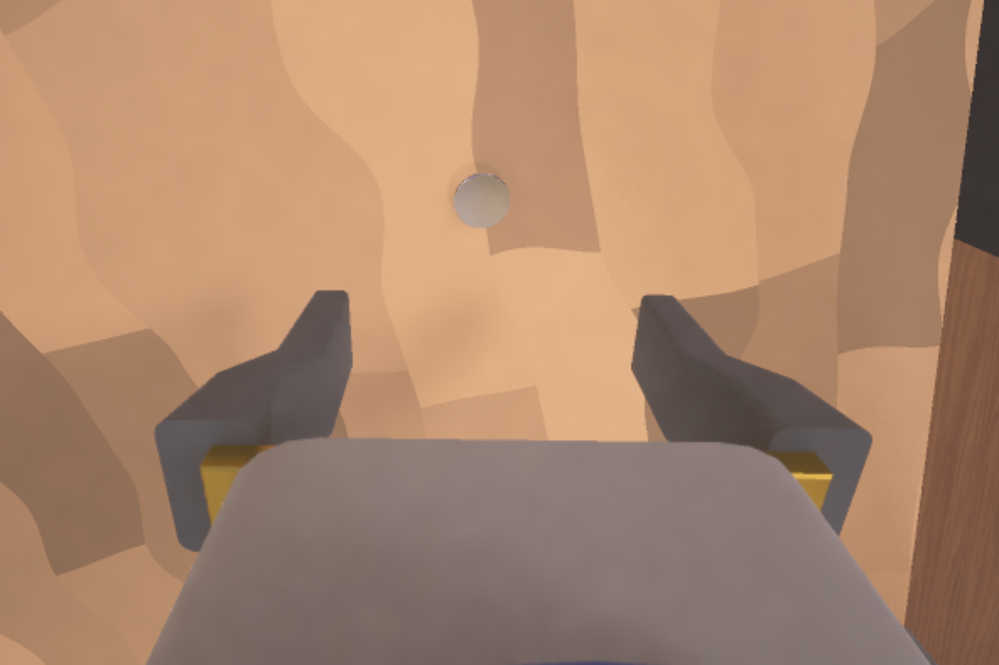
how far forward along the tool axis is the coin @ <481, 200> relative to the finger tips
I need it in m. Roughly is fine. roughly 0.05 m
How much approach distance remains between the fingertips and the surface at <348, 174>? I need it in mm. roughly 51 mm
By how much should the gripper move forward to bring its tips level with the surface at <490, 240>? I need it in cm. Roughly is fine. roughly 6 cm
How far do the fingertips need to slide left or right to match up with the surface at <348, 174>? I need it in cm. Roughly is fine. left: 4 cm
